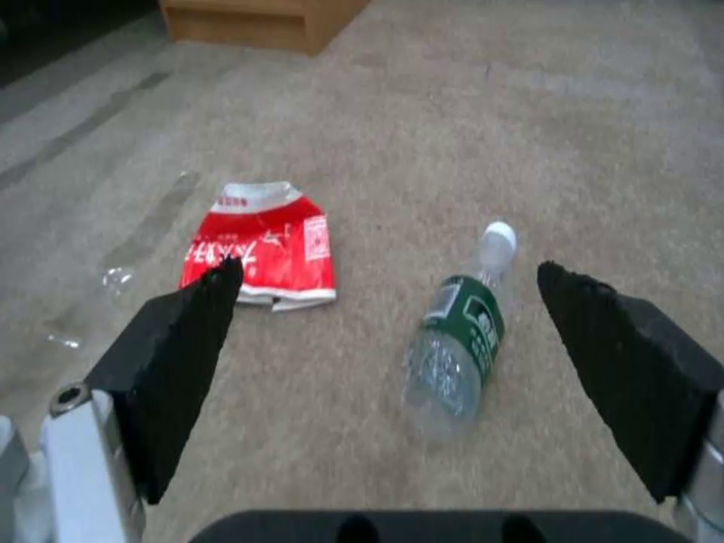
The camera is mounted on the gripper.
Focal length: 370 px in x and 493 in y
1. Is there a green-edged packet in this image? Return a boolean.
false
2. From where the camera stands, is the spot at [404, 277] or the spot at [669, 107] closer?
the spot at [404, 277]
3. Need depth of the packet from the camera. I need it in cm.
37.2 centimeters
4. Tell me if the spot at [56, 418] is beyond 4 centimeters from the camera. Return a boolean.
true
5. Locate a bottle with one point.
[461, 339]
